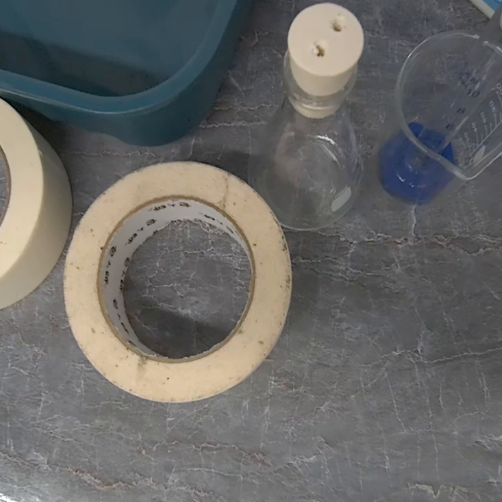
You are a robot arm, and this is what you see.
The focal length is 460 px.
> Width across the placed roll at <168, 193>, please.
11.7 centimetres.
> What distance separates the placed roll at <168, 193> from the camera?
24.3 centimetres.
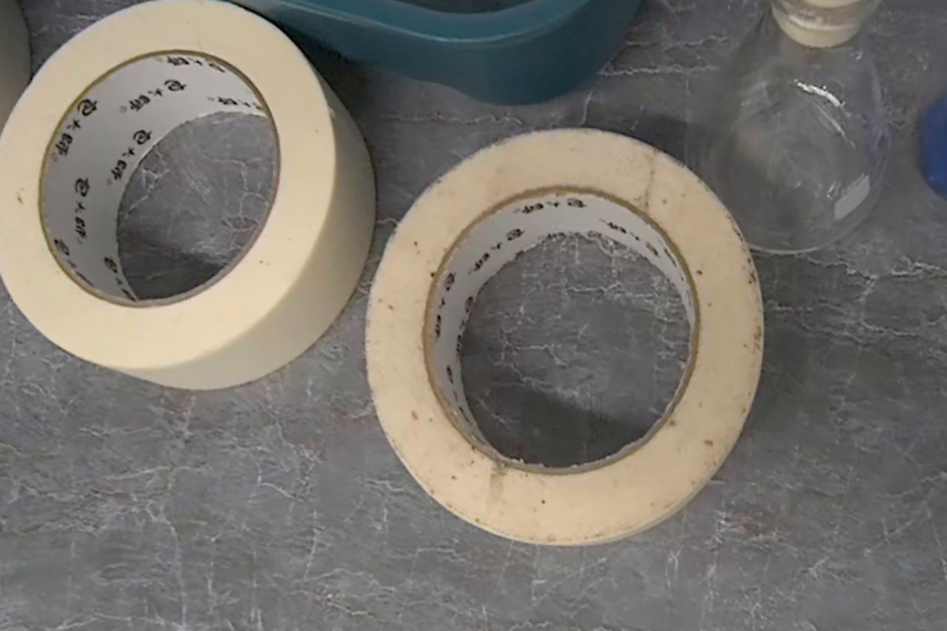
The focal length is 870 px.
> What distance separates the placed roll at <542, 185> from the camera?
26.3 centimetres.
